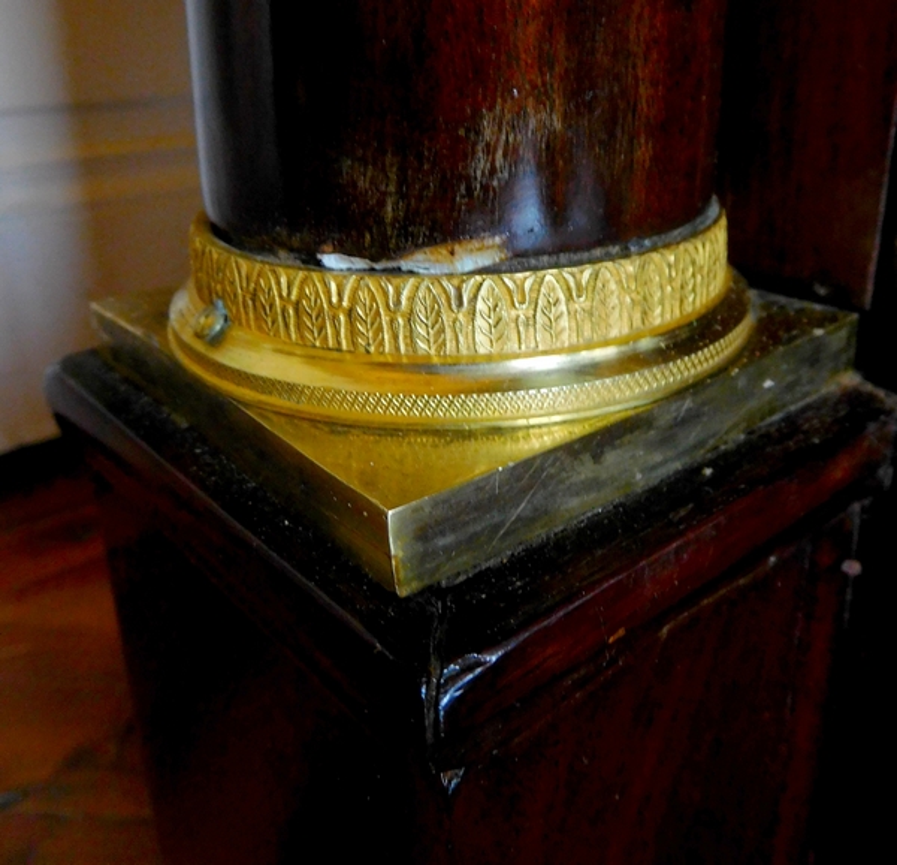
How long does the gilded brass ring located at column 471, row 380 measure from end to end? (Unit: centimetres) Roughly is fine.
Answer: About 9 cm, I think.
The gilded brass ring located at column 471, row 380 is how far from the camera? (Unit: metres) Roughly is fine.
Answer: Somewhere near 0.22 m.
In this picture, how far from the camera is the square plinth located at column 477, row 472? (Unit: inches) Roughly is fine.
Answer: The square plinth located at column 477, row 472 sits about 8 in away.
